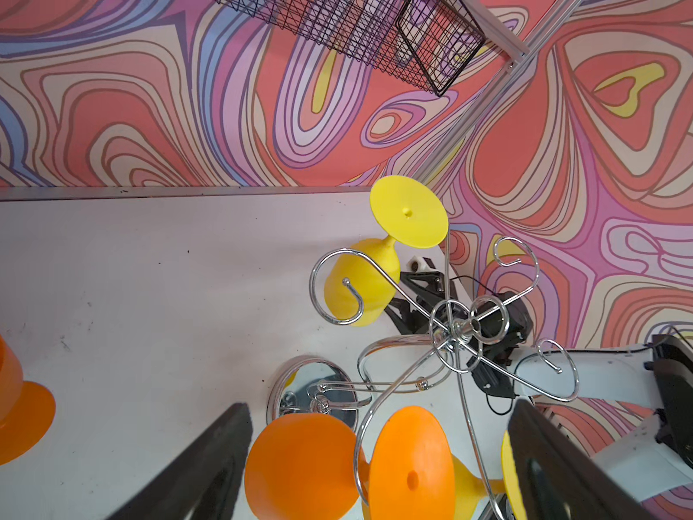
depth reading for point (528,25): 61 cm
point (81,276) range from camera: 43 cm
camera range gap point (91,271) over point (311,460): 21 cm
point (442,50)/point (514,99) farther from lens: point (514,99)
depth of point (669,310): 52 cm
Euclidean distance point (311,460) to point (514,99): 84 cm
